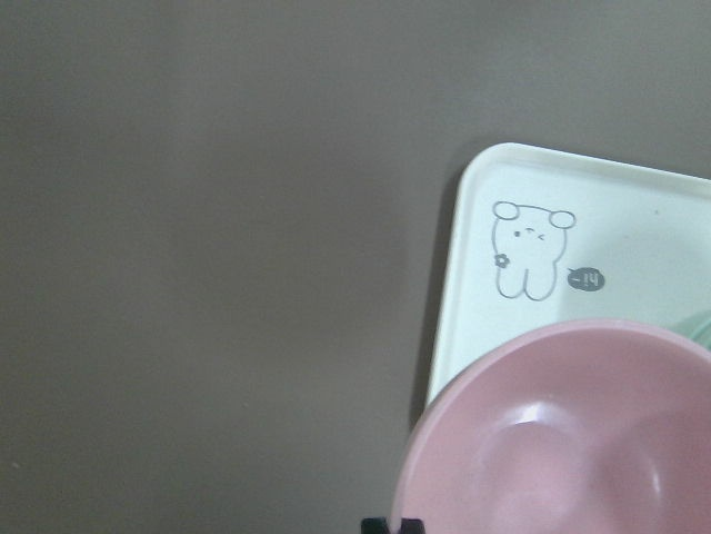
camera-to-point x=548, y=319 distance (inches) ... 13.7
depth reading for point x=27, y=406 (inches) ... 11.4
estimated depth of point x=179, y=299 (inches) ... 12.0
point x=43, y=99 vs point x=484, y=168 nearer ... point x=43, y=99
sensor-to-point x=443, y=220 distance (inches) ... 13.2
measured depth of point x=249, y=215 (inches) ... 12.3
